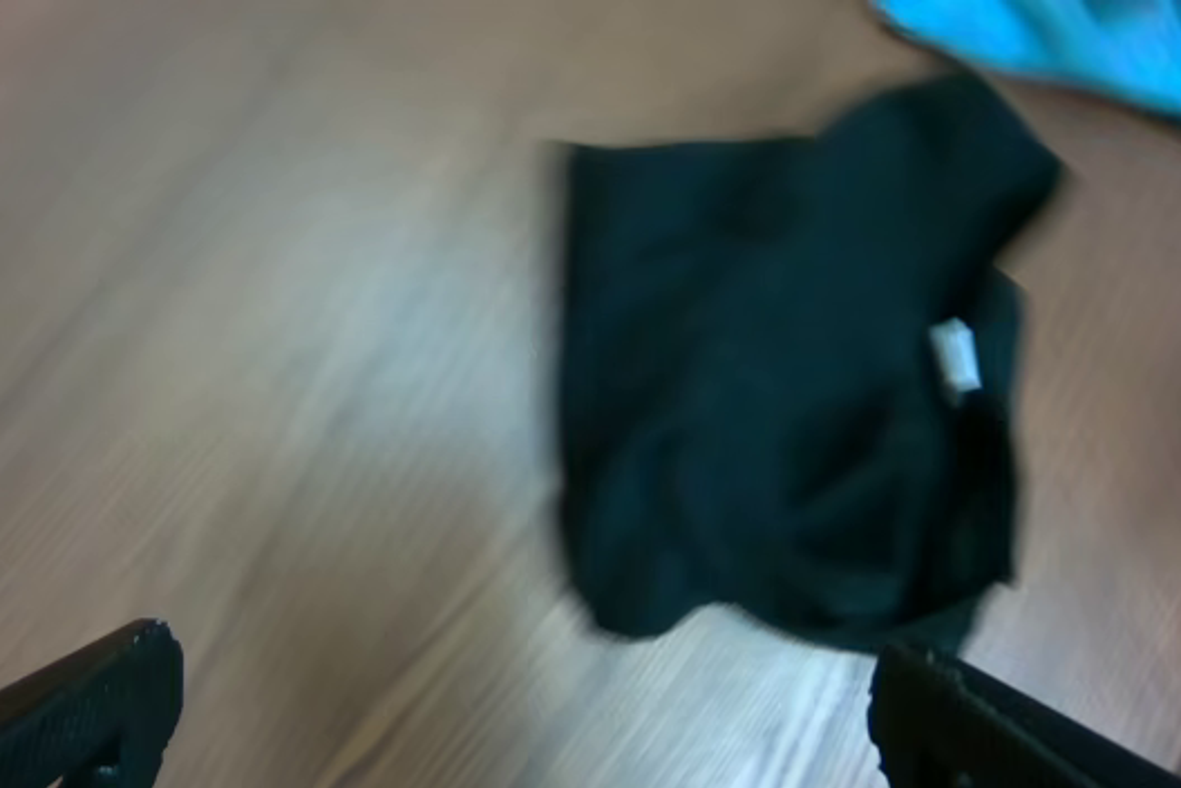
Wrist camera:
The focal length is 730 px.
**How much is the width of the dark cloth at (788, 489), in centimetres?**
20.6 centimetres

